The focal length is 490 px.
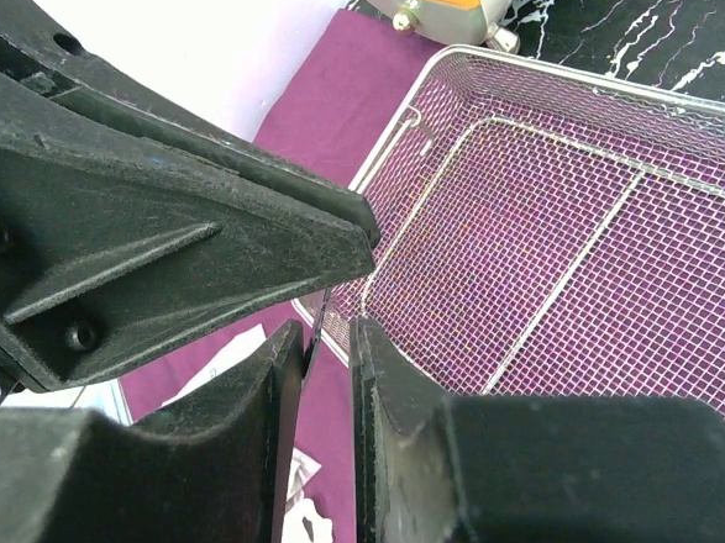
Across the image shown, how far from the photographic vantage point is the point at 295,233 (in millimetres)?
105

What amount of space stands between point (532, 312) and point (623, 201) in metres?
0.095

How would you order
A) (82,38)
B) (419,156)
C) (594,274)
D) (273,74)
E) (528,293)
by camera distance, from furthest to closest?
(273,74) > (82,38) > (419,156) > (528,293) > (594,274)

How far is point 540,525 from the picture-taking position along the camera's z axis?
0.029 metres

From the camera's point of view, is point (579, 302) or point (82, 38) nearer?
point (579, 302)

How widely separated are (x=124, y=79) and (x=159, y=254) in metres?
0.041

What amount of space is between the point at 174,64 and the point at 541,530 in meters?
0.656

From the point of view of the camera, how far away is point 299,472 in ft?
1.409

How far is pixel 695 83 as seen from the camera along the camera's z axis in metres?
0.327

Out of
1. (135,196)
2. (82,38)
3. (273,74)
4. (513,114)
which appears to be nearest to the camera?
(135,196)

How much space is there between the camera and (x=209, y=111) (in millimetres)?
633

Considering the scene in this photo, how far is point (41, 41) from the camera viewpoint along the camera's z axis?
9.9cm

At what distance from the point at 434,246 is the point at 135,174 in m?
0.343

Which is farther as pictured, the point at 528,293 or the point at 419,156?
the point at 419,156

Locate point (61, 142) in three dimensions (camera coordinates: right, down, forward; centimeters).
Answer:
(-5.4, -2.3, 8.5)

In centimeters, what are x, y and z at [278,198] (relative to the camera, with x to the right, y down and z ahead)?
(-1.8, -1.5, 10.2)

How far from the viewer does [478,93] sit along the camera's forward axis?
0.417 m

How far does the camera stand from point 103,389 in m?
0.724

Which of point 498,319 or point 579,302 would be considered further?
point 498,319

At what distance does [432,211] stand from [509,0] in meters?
0.172

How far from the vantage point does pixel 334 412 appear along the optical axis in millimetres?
433

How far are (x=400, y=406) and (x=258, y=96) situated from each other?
647 mm

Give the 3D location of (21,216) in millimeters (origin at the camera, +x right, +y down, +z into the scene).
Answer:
(-72, -12, 100)
